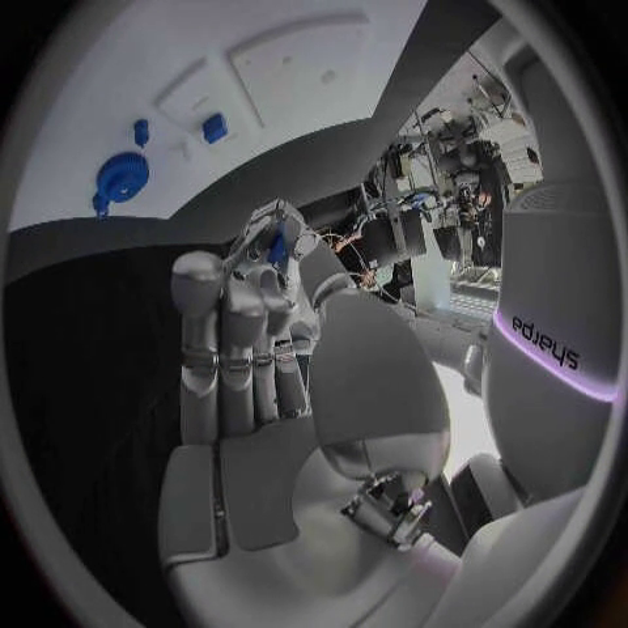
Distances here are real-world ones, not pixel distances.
Tell me how far it is between the point at (390,246) and the point at (291,165).
99.5 centimetres or so.
How far is the point at (198,187) from where the picture was taken?
It's roughly 22.4 centimetres from the lens.
Of the point at (247,177) and the point at (399,254), which one is farther from the camera?
Probably the point at (399,254).
Checking: how far is the point at (291,165) from my camera right now?
Somewhere near 30.1 centimetres.
